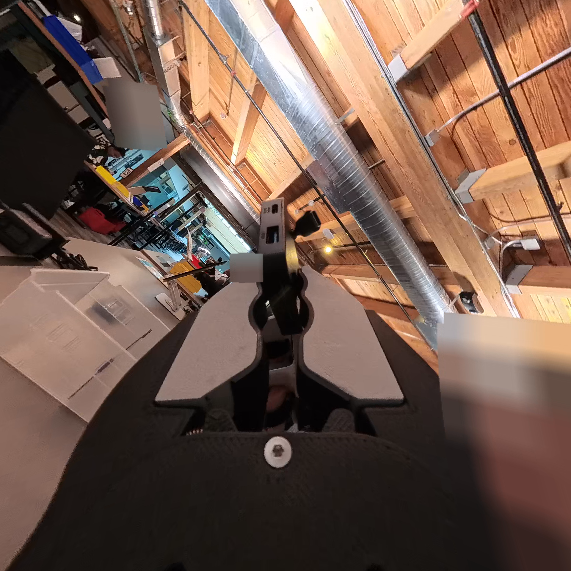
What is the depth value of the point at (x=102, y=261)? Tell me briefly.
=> Somewhere near 93.2 cm.
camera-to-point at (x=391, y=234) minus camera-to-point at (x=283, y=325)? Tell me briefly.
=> The point at (x=391, y=234) is farther by 256.1 cm.
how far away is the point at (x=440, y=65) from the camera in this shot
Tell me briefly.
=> Roughly 199.0 cm.
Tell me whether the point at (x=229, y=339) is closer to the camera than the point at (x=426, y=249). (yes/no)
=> yes
